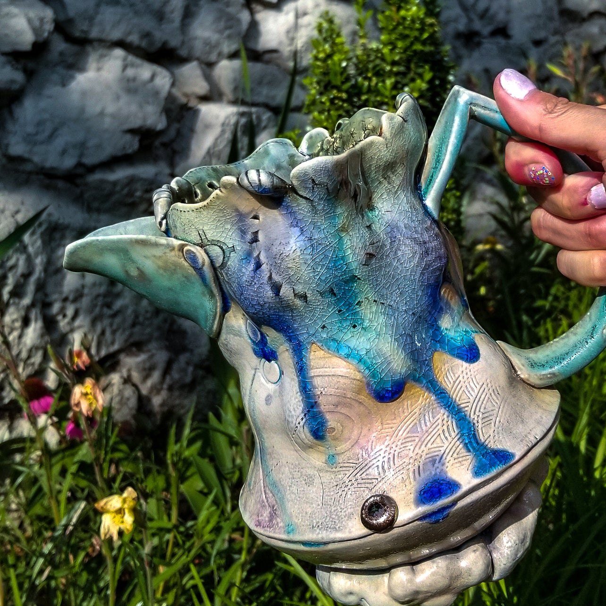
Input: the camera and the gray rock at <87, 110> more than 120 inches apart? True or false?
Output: False
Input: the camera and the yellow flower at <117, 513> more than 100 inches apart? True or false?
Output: False
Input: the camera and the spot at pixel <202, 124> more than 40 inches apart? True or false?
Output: True
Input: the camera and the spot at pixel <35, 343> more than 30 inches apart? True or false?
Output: True
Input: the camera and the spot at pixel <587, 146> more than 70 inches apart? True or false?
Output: False
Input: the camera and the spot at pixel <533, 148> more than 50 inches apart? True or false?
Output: False
